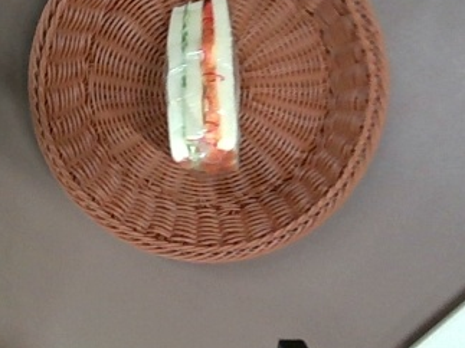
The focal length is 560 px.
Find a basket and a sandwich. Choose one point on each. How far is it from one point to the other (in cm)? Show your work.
Basket: pixel (113, 98), depth ≈ 50.8 cm
Sandwich: pixel (200, 81), depth ≈ 41.9 cm
Offset across the image ≈ 7.8 cm
Depth offset = 50.8 − 41.9 = 8.9 cm
Straight-line distance = √(offset across the image² + depth offset²) = √(7.8² + 8.9²) = 11.8 cm
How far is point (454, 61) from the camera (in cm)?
48.6
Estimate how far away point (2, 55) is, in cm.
52.3
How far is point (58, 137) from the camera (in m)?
0.49
